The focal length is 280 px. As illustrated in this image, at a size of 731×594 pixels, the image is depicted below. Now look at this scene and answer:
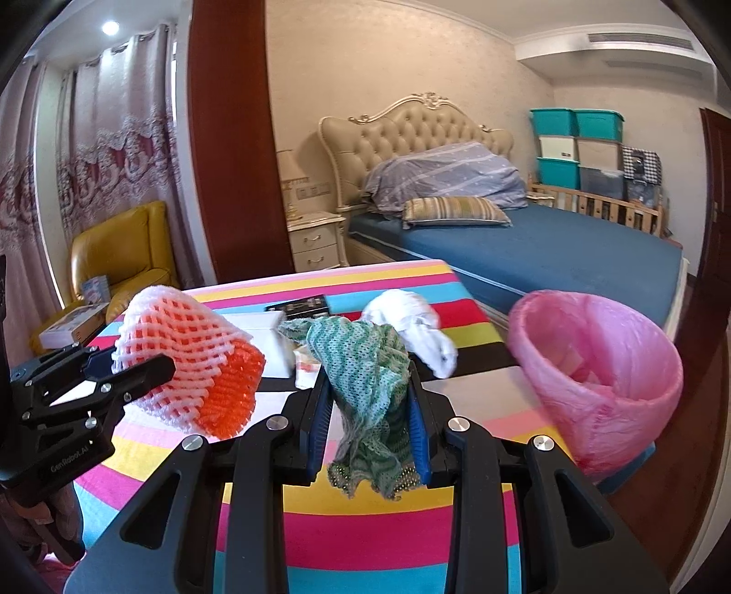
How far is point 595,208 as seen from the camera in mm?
2191

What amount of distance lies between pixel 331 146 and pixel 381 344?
6.770 ft

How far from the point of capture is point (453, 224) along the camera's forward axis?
1.345 metres

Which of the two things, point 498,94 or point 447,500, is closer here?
point 447,500

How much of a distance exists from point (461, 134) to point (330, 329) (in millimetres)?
2717

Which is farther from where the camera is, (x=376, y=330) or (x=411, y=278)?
(x=411, y=278)

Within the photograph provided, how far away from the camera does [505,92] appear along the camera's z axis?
2.305 metres

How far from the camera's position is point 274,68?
149.2 cm

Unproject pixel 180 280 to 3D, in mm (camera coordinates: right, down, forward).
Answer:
(-1289, -150, 1626)

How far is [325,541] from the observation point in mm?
133

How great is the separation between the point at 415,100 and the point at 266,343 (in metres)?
2.484

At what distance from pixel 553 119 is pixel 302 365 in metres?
3.683

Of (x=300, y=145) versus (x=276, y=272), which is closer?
(x=276, y=272)

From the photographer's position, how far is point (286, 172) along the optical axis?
167.8cm

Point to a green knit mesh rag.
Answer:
[370, 379]

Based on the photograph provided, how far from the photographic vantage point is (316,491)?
0.170 metres

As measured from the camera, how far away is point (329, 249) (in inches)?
71.93

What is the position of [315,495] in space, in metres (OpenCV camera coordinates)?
(-0.038, 0.140, 0.167)
